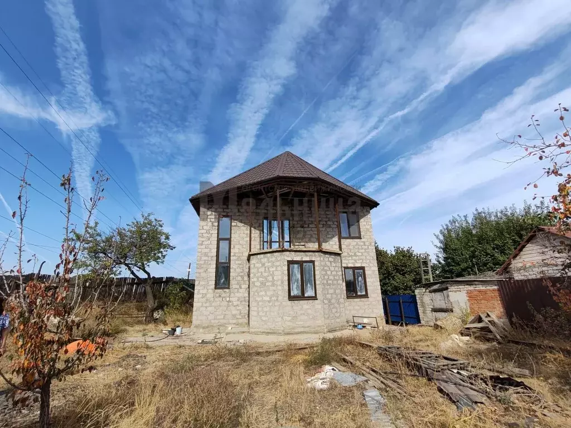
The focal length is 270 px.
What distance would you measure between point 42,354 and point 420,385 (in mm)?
5494

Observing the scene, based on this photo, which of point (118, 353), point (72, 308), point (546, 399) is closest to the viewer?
point (72, 308)

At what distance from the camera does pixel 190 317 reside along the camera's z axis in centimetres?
1366

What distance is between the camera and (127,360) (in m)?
7.07

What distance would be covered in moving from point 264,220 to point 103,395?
32.9 feet

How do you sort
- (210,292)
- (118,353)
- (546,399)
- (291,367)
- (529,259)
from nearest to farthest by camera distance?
1. (546,399)
2. (291,367)
3. (118,353)
4. (210,292)
5. (529,259)

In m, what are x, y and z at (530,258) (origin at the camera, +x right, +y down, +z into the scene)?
(13.51, 2.48, 14.97)

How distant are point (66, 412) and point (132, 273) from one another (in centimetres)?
1306

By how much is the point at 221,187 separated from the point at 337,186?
567 centimetres

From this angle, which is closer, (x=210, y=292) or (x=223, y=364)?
(x=223, y=364)

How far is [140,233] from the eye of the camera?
16.0 meters

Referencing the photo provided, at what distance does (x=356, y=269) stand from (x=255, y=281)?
17.0ft

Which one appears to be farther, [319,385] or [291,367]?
[291,367]

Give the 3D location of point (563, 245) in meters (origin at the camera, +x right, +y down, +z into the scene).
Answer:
(4.34, 0.49, 4.24)

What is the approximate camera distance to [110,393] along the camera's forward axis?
405 cm

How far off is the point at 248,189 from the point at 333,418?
9.86 m

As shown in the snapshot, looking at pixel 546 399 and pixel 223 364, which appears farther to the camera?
pixel 223 364

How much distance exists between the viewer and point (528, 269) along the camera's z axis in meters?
14.7

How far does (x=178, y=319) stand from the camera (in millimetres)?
13484

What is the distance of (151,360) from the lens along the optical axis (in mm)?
7148

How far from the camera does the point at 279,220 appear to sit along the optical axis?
37.6 ft

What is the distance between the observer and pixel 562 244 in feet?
13.7

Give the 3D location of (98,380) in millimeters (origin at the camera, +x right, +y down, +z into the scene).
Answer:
(-3704, 3306, 5391)
